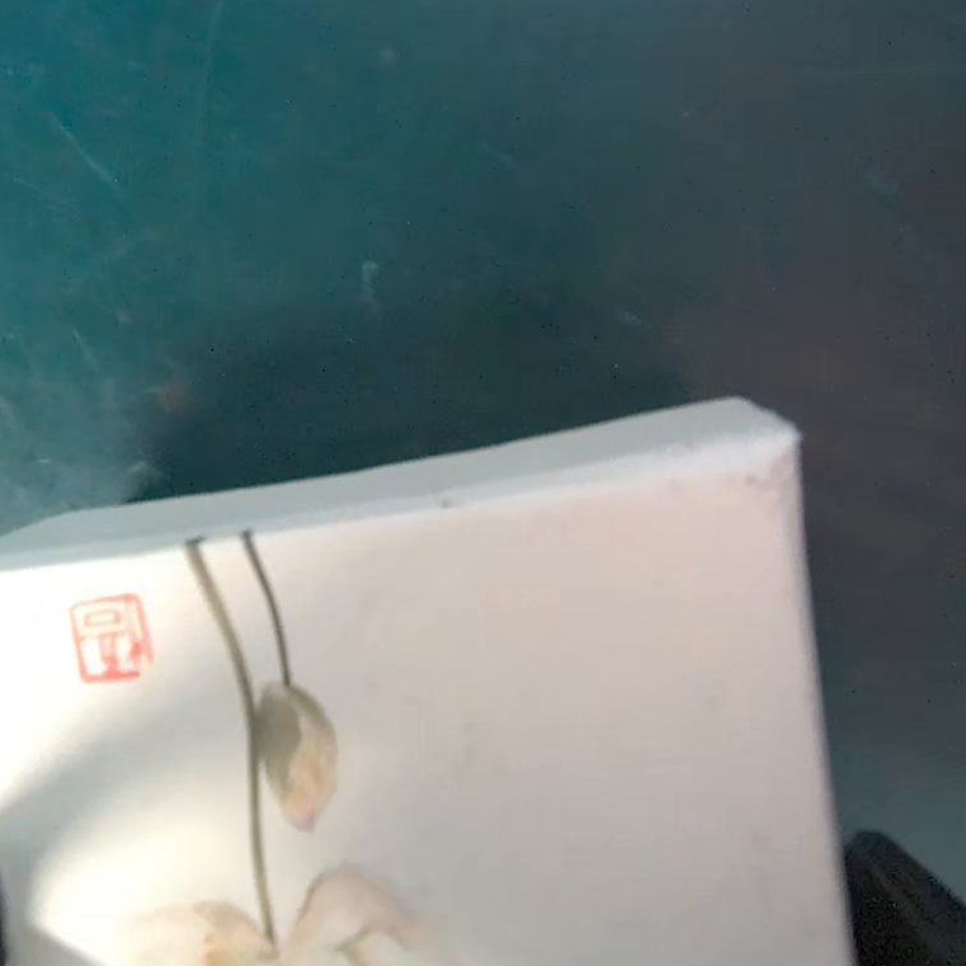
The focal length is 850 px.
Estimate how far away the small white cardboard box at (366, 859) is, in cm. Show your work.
Real size ~ 7.4 cm
Edge pixels: (6, 902), (830, 805)
Size in the image = sqrt((830 - 6)**2 + (902 - 805)**2) = 830 px
Depth = focal length * real size / size in the image = 850 * 7.4 / 830 = 7.6 cm
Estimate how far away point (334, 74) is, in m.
0.111
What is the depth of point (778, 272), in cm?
10.6
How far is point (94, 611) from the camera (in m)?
0.076
